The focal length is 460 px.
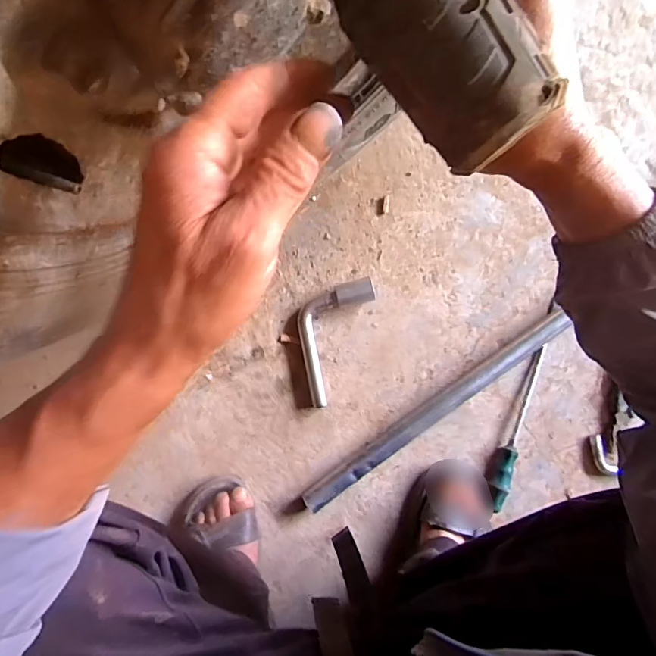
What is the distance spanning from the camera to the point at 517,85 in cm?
17.8

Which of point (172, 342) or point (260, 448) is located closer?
point (172, 342)

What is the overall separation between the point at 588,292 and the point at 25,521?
12.91 inches

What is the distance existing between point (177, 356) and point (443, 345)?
1.899ft

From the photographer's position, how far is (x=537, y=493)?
72.3 centimetres

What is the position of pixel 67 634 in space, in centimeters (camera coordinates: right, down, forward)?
(-14.9, 17.5, 26.2)

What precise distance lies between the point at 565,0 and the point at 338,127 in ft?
2.980

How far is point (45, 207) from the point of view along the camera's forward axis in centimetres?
31.4

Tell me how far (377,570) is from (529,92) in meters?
0.678

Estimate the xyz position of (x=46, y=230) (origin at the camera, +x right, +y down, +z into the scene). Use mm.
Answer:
(-198, -68, 322)

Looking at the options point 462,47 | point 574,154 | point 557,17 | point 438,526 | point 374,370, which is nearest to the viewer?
point 462,47

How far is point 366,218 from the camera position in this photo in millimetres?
703

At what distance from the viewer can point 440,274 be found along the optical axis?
72.3 cm

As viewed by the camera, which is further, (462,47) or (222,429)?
(222,429)

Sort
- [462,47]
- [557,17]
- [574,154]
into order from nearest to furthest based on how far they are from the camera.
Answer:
[462,47], [574,154], [557,17]

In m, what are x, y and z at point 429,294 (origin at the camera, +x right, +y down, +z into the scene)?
(0.160, -0.053, 0.719)

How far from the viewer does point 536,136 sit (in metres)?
0.242

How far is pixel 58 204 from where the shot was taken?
1.056 ft

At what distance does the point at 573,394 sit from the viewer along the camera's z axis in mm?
746

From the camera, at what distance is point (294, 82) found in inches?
7.96

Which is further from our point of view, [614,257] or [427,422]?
[427,422]

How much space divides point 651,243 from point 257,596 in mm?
540

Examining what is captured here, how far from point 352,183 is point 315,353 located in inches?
10.59
